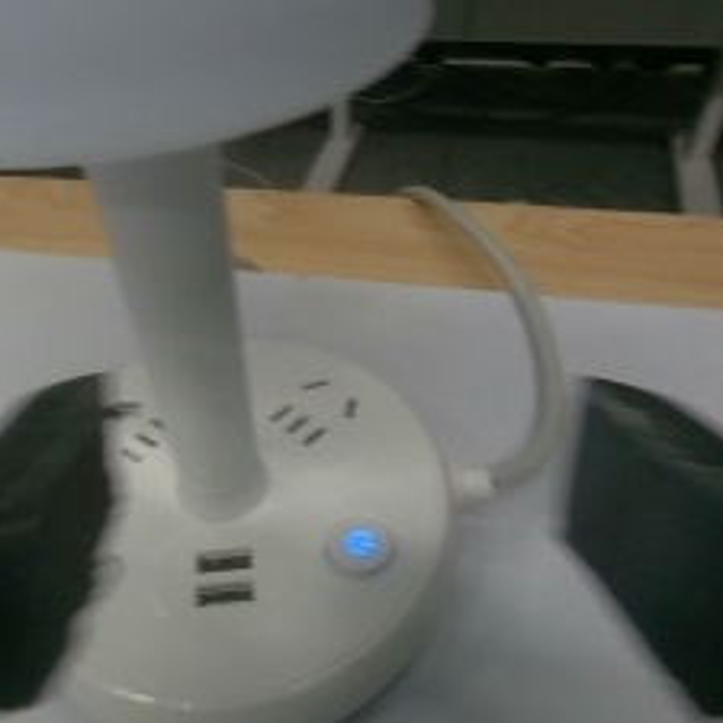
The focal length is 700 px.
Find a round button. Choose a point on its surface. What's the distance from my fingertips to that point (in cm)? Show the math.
Where the fingertips would meet: at (324, 425), depth ≈ 11.2 cm
Round button: at (361, 547), depth ≈ 16.8 cm
Forward = object depth - fingertip depth = 16.8 - 11.2 = 5.6 cm
Right of the fingertips ≈ 1.3 cm
Down from the fingertips ≈ 3.3 cm
Distance = √(forward² + right² + down²) = √(5.6² + 1.3² + 3.3²) = 6.6 cm
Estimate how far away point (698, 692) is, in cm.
7.3
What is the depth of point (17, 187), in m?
0.41
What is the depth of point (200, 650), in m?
0.16
